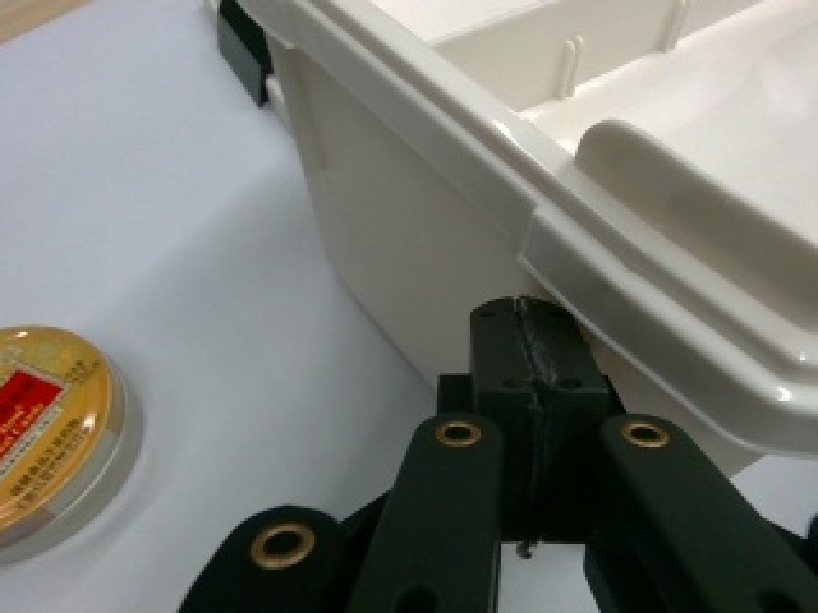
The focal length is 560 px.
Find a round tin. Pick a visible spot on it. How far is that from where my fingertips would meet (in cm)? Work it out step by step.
Where the fingertips would meet: pixel (515, 343), depth ≈ 11.4 cm
Round tin: pixel (31, 417), depth ≈ 16.3 cm
Ahead = object depth - fingertip depth = 16.3 - 11.4 = 4.9 cm
Right of the fingertips ≈ -13.9 cm
Down from the fingertips ≈ 2.5 cm
Straight-line distance = √(ahead² + right² + down²) = √(4.9² + (-13.9)² + 2.5²) = 14.9 cm
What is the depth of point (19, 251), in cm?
23.0
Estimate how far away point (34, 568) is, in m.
0.17
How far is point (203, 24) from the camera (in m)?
0.34
